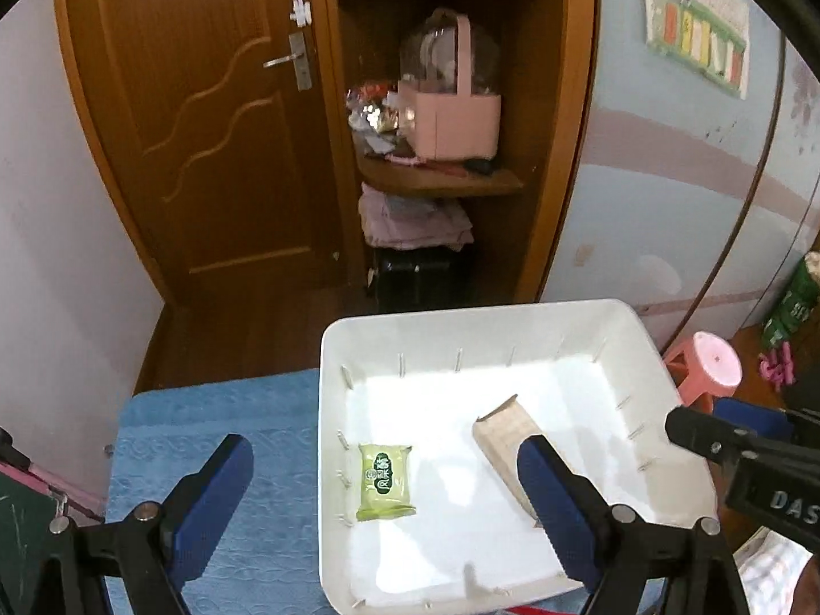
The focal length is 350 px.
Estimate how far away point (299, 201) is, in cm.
114.6
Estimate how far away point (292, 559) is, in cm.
25.5
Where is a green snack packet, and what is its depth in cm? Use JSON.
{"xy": [385, 480], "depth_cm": 28.3}
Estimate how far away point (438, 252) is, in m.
0.929
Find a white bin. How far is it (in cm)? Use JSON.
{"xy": [413, 380], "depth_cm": 36.5}
